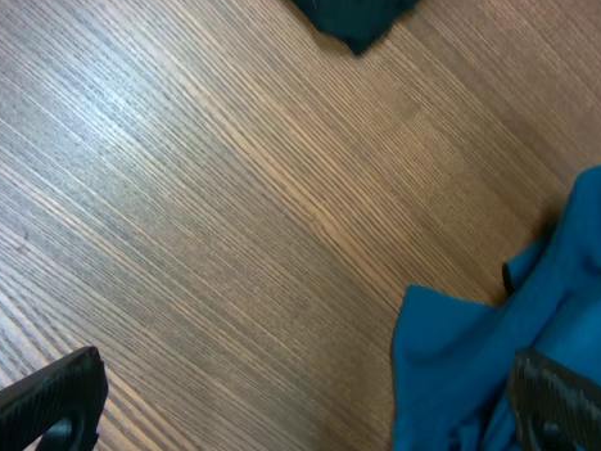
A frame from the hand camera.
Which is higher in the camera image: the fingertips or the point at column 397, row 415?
the fingertips
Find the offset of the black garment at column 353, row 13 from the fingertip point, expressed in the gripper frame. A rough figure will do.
24 millimeters to the right, 74 millimeters up, 179 millimeters forward
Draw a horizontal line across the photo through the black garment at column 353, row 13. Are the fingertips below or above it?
below
